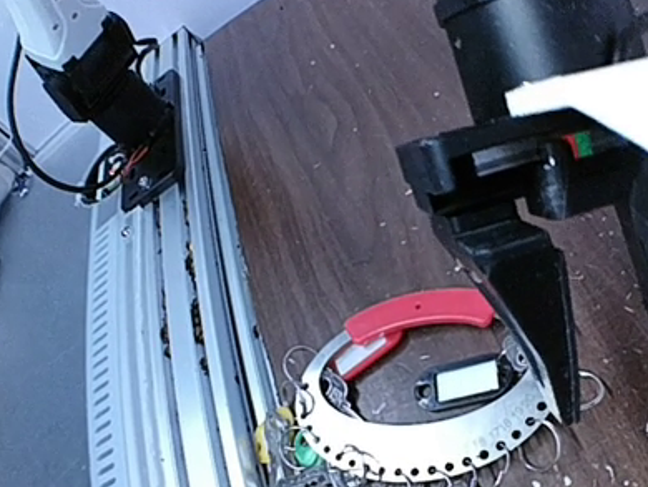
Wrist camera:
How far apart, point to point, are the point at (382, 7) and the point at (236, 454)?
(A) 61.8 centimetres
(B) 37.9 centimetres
(B) 37.9 centimetres
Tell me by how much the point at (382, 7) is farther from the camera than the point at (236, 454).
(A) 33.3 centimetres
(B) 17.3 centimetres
(B) 17.3 centimetres
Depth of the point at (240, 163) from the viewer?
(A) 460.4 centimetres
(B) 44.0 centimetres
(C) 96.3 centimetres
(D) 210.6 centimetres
(B) 44.0 centimetres
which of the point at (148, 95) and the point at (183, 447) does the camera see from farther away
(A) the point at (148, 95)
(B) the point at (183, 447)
(A) the point at (148, 95)
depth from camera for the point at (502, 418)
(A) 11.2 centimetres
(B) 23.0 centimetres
(B) 23.0 centimetres
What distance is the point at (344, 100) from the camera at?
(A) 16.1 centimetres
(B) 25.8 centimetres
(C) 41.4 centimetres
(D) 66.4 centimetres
(C) 41.4 centimetres
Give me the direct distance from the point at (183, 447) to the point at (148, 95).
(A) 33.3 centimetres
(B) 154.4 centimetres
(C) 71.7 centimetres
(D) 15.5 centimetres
(A) 33.3 centimetres
